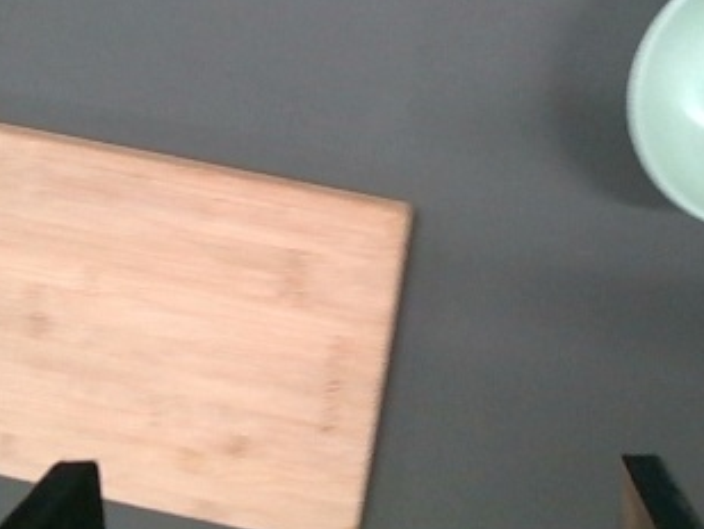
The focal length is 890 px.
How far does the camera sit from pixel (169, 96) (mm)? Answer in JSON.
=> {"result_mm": 496}
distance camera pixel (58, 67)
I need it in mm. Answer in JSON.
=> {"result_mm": 501}
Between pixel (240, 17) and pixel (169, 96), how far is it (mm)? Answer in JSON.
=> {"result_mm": 63}
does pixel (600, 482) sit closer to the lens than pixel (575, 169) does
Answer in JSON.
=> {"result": false}
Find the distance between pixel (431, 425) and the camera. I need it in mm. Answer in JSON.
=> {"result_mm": 552}
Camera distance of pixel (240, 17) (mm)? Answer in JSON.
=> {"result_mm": 470}
